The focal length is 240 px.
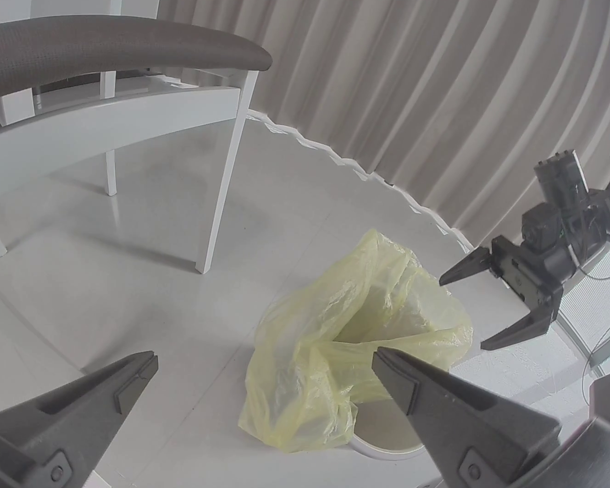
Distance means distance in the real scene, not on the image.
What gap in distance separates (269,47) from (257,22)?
205mm

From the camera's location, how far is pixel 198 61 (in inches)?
5.86

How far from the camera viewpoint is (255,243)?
63.5 centimetres

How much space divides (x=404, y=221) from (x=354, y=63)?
33.76 inches

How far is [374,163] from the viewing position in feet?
4.293

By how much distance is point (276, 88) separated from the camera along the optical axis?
126.6cm

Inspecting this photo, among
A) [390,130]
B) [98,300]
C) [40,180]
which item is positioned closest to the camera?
[98,300]

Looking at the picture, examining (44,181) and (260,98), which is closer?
(44,181)

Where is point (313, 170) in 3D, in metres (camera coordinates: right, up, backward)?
(0.049, 0.354, -1.128)

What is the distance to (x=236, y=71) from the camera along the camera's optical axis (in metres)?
0.243

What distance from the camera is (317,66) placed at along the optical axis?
114.5cm

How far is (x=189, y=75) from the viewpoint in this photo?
1331 mm

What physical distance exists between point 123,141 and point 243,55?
14.7cm

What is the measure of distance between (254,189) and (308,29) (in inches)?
38.63

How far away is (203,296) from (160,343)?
13.5 centimetres

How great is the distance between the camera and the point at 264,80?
1.253 m

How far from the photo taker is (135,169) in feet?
2.063

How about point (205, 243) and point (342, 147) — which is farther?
point (342, 147)

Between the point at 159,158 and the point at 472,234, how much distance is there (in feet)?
5.271

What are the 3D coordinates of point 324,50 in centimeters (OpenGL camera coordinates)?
(15.3, 104.8, -108.1)

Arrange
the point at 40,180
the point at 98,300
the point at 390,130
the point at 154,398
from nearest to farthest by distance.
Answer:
the point at 154,398
the point at 98,300
the point at 40,180
the point at 390,130

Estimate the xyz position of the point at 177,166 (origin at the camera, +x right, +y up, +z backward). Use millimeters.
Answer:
(-439, 275, -726)
